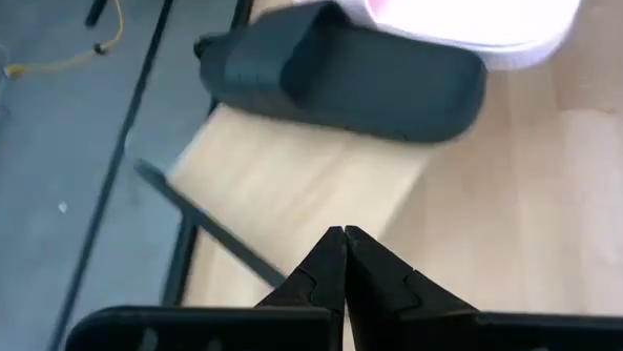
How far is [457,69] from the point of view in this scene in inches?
8.93

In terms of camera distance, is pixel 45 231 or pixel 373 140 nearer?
pixel 373 140

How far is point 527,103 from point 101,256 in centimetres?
175.7

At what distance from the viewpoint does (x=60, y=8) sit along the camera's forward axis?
259.5 centimetres

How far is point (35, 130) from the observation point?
2099 mm

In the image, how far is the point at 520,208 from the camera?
13.46 inches

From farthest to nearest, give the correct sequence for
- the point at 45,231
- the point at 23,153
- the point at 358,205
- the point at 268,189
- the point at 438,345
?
the point at 23,153, the point at 45,231, the point at 268,189, the point at 358,205, the point at 438,345

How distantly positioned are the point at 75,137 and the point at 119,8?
3.262ft

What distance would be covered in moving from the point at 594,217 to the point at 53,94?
2.751 m

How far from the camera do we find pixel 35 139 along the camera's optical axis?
2.066m

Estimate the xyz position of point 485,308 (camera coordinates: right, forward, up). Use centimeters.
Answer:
(16.6, 31.8, -12.7)

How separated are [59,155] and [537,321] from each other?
241.2 centimetres

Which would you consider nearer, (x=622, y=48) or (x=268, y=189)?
(x=268, y=189)

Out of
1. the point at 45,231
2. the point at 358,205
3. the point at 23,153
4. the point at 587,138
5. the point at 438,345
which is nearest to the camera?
the point at 438,345

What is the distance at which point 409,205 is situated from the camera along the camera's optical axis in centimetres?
38.0

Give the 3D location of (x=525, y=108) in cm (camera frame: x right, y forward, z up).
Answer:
(24.1, 38.0, 7.5)

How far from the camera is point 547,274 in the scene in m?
0.313

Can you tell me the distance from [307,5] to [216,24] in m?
1.927

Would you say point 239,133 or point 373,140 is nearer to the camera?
point 373,140

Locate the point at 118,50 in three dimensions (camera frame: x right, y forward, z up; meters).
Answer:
(-1.221, 2.148, 0.786)

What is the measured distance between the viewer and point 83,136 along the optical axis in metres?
1.934

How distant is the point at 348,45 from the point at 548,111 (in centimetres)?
25.8

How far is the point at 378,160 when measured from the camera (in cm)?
24.9
